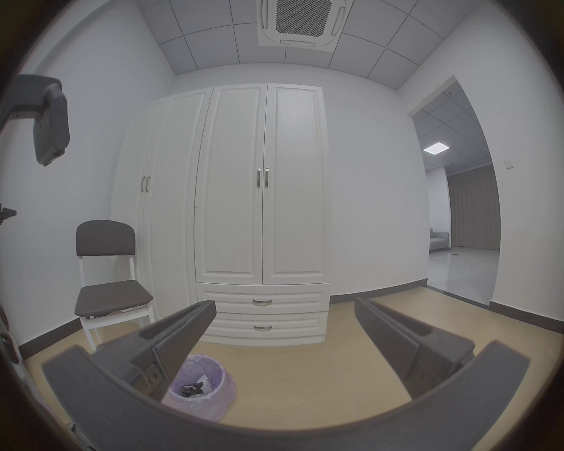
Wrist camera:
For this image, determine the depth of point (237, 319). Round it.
approximately 82cm
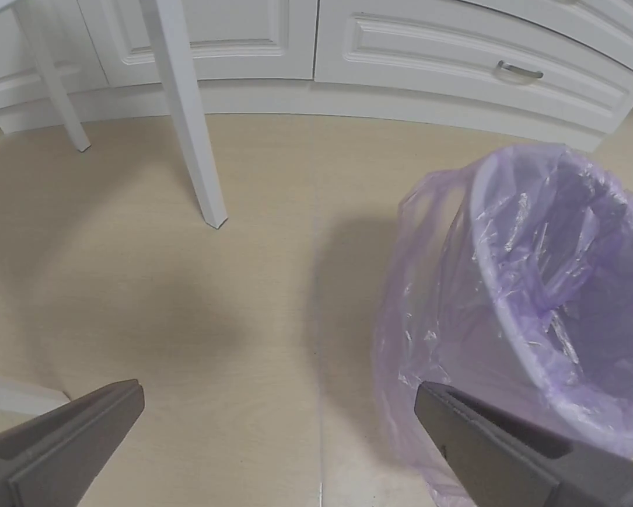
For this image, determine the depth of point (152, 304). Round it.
approximately 36cm
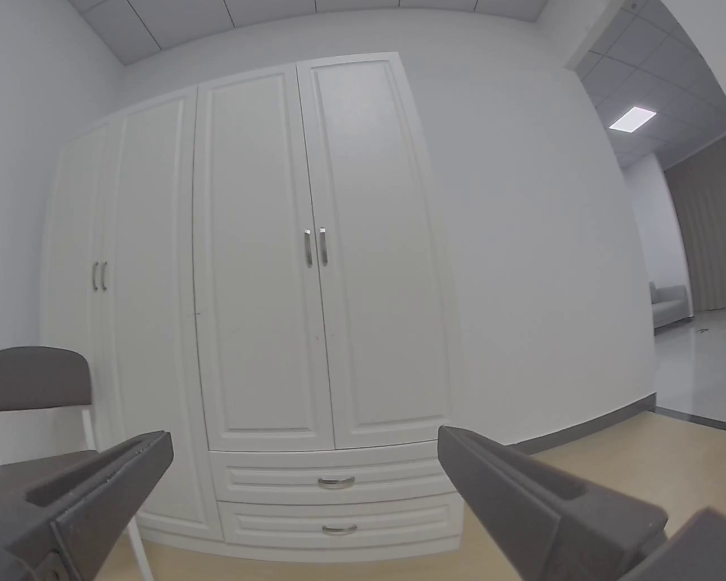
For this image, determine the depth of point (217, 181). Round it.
approximately 85cm
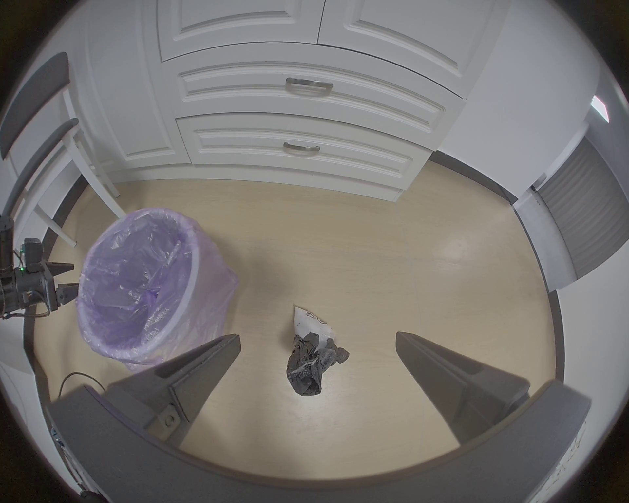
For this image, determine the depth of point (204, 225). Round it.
approximately 48cm
